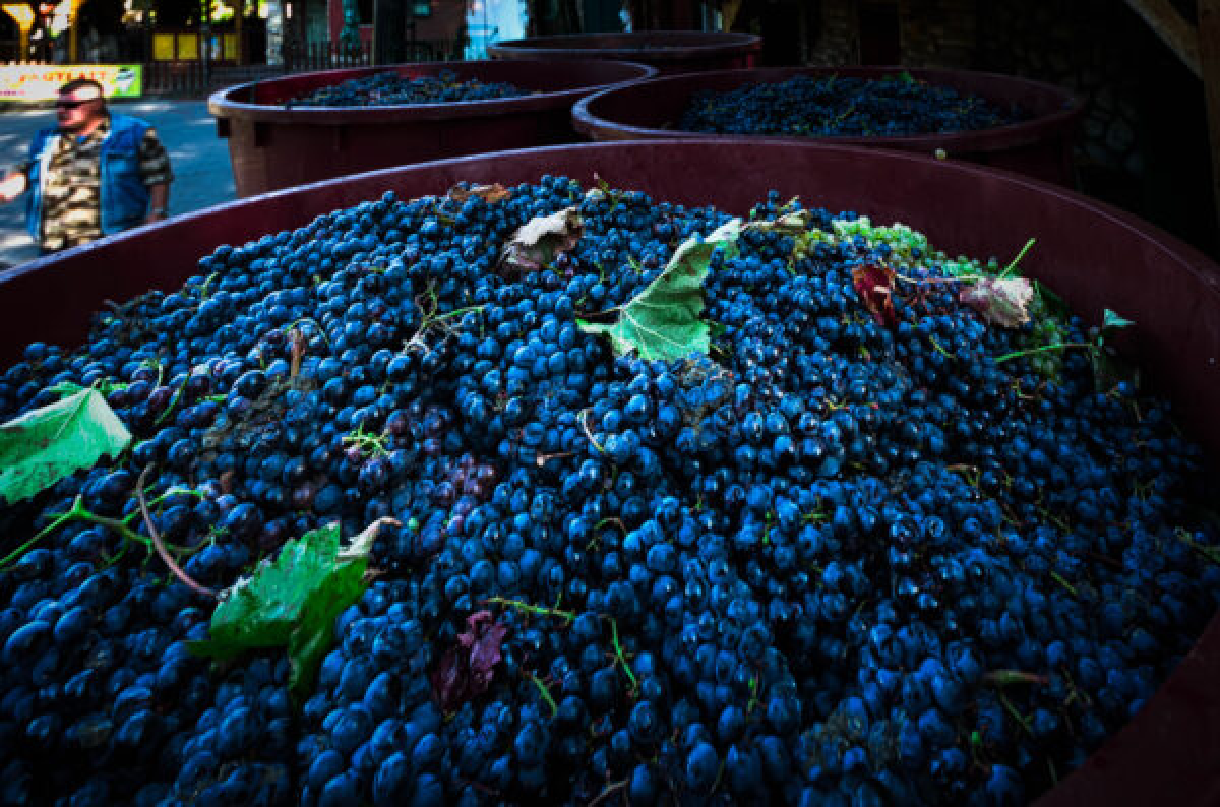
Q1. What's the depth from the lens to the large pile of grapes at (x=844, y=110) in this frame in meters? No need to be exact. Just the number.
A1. 2.1

